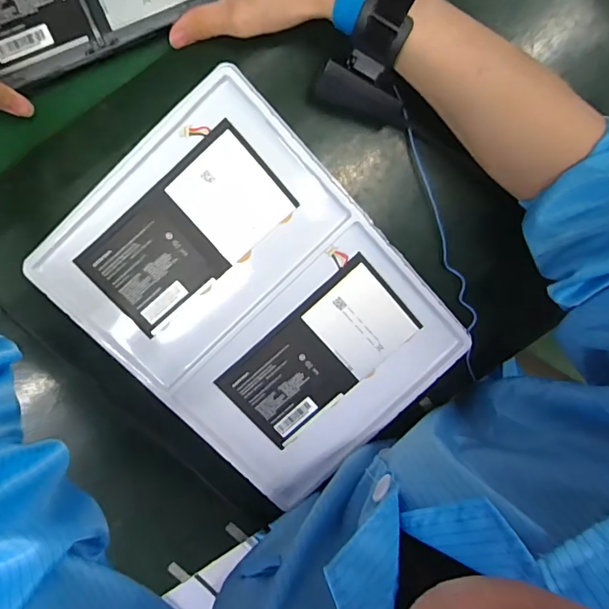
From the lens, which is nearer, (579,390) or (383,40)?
(579,390)

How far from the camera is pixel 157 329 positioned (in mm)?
384

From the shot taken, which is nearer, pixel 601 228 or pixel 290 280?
pixel 601 228

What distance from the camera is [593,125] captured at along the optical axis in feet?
0.949

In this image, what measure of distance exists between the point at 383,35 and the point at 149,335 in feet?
0.961

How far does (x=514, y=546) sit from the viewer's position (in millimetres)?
205

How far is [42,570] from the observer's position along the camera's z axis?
0.220 metres

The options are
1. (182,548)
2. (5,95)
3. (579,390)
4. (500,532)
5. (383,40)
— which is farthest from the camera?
(182,548)

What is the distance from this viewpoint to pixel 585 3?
1.325 ft

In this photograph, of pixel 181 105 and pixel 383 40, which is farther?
pixel 181 105

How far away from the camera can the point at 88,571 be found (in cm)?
25.1

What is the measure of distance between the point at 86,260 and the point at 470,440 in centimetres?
34.8

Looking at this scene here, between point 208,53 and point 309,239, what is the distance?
0.169 meters

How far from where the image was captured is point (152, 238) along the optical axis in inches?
14.52

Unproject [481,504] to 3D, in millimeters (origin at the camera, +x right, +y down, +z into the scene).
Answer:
(88, 100, 218)

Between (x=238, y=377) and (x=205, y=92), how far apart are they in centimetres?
24.0

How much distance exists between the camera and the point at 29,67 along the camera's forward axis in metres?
0.337

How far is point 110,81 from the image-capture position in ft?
1.169

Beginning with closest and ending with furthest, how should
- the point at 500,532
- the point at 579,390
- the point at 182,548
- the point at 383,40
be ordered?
the point at 500,532, the point at 579,390, the point at 383,40, the point at 182,548

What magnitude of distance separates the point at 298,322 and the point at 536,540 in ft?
0.773

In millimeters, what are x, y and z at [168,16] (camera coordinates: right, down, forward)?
(-105, -222, 338)

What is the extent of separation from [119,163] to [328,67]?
185 millimetres

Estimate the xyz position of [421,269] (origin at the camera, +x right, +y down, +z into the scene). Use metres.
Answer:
(0.106, -0.031, 0.393)
